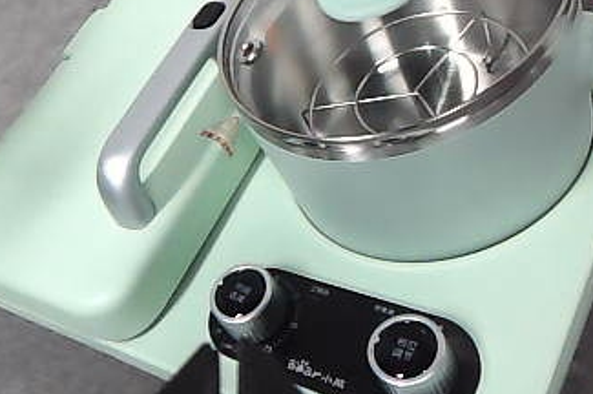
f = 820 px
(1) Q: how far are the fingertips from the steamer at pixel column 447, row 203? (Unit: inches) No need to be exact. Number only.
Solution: 9
